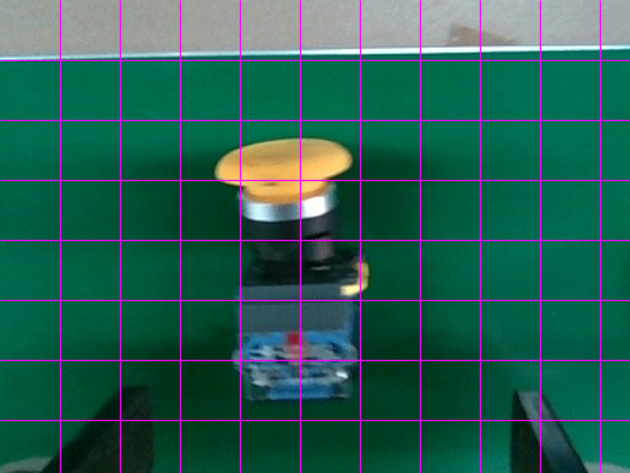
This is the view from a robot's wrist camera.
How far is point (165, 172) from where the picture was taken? 20.7 cm
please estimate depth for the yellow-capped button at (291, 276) 18.2 cm
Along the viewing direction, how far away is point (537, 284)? 20.1 cm
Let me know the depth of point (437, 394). 21.5 cm
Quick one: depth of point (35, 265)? 22.3 cm
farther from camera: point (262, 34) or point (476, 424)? point (262, 34)
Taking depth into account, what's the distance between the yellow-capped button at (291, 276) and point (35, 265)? 9.8 cm
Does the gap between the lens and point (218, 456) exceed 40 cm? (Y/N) N
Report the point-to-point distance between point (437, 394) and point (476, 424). 1.8 cm
